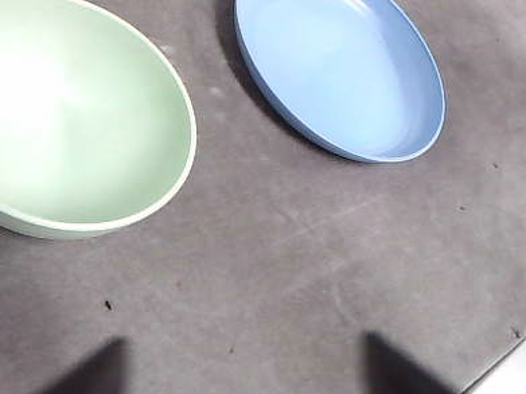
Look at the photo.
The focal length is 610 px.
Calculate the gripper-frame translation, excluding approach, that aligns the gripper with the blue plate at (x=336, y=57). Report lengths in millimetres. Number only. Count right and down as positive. (+74, -9)
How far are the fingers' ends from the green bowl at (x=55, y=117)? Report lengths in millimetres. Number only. 258
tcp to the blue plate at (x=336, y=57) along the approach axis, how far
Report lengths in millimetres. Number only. 413
